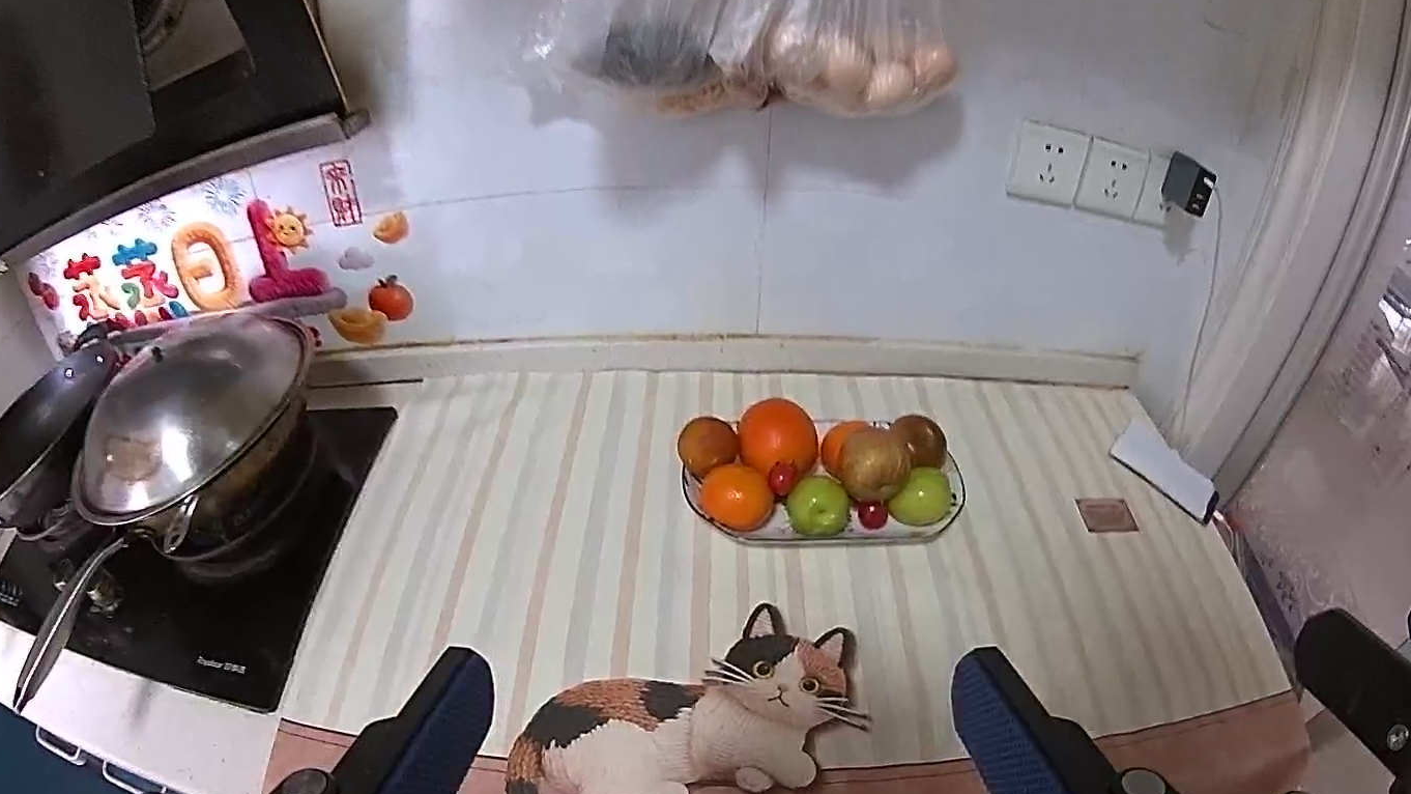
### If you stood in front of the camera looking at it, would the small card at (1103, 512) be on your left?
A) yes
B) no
A) yes

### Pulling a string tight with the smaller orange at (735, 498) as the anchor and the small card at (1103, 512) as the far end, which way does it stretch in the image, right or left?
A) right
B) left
A) right

